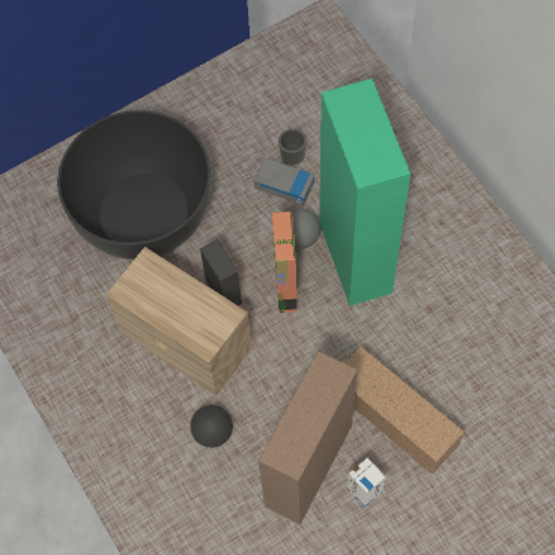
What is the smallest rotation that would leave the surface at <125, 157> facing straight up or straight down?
56°
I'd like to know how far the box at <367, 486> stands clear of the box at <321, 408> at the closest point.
0.025 meters
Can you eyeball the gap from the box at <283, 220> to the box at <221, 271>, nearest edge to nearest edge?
0.038 meters
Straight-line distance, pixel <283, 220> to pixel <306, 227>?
0.095 meters
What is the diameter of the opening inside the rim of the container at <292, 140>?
0.025 meters
